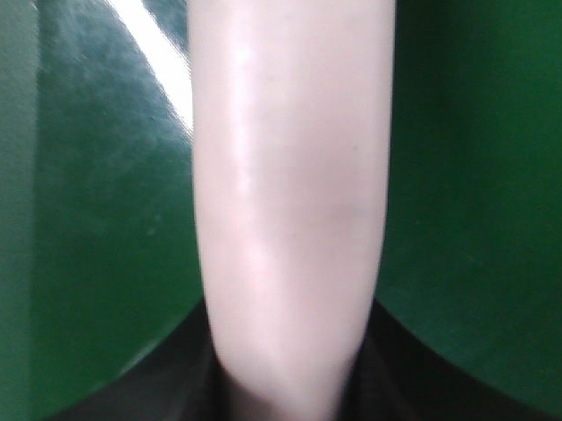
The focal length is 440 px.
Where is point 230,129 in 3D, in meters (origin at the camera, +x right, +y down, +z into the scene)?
(-0.009, -0.015, 0.079)

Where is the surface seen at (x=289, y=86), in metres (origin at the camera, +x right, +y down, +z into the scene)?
(0.002, -0.021, 0.075)

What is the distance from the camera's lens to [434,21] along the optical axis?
0.167 m

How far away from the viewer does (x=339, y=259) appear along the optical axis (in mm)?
82

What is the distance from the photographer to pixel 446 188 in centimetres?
17.8

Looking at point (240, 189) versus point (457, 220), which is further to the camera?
point (457, 220)

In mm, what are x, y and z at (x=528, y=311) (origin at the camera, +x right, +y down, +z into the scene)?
(101, 41, 183)

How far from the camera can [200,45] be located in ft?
0.264

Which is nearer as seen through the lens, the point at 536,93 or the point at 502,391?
the point at 536,93

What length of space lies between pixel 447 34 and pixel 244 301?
0.456 feet

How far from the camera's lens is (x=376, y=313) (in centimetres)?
9.8

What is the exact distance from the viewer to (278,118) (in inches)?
3.00

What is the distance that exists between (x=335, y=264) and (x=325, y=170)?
18 millimetres

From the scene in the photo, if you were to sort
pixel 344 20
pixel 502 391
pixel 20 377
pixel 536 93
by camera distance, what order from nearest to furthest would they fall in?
1. pixel 344 20
2. pixel 536 93
3. pixel 502 391
4. pixel 20 377

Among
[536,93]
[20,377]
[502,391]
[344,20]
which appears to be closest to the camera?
[344,20]

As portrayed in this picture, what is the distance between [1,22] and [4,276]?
4.45 inches

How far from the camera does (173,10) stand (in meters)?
0.175

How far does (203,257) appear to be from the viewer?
0.300 ft

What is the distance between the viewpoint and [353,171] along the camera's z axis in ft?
0.265

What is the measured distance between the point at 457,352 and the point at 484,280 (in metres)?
0.033

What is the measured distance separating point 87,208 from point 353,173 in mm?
152

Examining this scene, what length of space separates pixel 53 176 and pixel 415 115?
0.513 feet

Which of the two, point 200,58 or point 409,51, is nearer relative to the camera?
point 200,58
